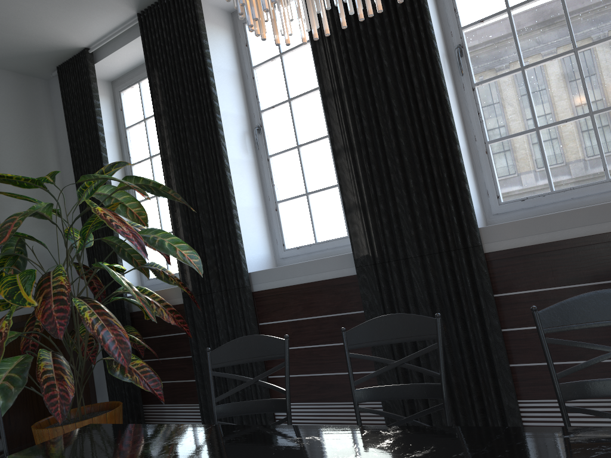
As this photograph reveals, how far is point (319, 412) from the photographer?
10.7ft

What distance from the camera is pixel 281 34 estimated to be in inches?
48.7

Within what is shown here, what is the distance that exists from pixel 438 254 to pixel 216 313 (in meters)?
1.61

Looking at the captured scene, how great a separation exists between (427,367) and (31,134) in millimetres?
3856

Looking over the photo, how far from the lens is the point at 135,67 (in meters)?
4.72

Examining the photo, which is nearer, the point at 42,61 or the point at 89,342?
the point at 89,342

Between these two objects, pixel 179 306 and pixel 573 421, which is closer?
pixel 573 421

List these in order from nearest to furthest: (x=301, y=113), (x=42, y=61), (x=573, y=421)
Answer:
(x=573, y=421), (x=301, y=113), (x=42, y=61)

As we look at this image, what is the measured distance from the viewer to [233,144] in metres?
3.77

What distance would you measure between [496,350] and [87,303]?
222 centimetres

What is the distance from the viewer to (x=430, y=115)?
108 inches

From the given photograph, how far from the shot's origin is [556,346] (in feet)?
8.20

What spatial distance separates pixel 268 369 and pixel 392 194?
1467mm

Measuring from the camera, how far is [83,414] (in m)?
3.62

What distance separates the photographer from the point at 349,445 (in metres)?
1.39

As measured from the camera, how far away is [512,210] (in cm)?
291

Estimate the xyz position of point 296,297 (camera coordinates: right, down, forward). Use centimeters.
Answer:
(-5, 57, 334)

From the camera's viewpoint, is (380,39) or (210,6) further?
(210,6)

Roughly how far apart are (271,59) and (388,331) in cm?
254

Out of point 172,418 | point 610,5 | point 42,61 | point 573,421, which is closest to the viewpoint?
point 573,421

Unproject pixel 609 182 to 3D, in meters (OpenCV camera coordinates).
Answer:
(1.52, -0.13, 2.65)

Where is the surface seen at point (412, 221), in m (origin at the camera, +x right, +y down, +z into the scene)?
(0.57, 0.07, 2.82)

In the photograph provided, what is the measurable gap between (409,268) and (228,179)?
54.7 inches
